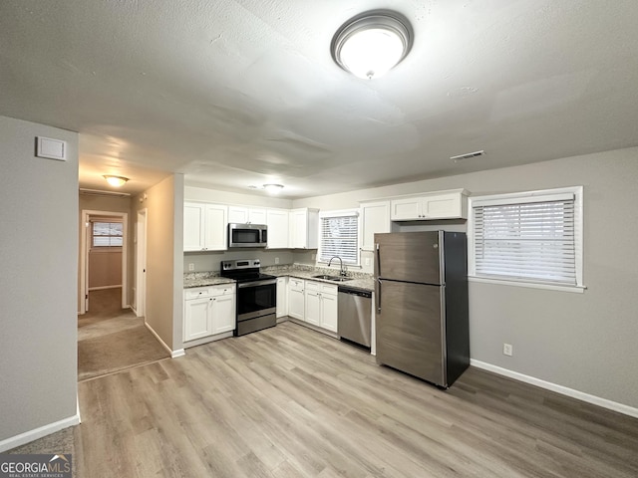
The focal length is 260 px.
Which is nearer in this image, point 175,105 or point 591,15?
point 591,15

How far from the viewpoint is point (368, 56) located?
118 cm

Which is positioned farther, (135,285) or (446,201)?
(135,285)

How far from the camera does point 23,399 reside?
6.81 feet

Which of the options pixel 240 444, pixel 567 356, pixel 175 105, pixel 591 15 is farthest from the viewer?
pixel 567 356

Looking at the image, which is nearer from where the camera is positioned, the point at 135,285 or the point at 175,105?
the point at 175,105

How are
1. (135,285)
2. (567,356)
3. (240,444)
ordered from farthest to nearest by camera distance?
1. (135,285)
2. (567,356)
3. (240,444)

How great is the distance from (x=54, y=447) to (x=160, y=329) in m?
2.10

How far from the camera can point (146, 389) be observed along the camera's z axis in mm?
2848

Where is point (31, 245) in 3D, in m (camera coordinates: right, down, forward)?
(-2.31, 0.05, 2.11)

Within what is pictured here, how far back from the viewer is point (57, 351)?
7.28ft

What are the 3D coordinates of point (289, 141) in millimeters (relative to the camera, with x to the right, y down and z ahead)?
(-271, -896, 2422)

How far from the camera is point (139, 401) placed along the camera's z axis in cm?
264

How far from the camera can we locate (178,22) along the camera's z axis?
1.10 meters

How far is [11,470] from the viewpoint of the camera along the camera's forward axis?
1832mm

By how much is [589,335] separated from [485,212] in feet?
5.37

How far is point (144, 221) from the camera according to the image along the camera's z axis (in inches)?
206

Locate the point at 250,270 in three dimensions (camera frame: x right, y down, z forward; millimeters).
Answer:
(-1345, 618, 5172)

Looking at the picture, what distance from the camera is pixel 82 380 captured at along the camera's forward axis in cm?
299

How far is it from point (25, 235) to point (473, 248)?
181 inches

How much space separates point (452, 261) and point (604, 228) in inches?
56.2

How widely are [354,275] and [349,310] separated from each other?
90cm

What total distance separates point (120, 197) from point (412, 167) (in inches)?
245
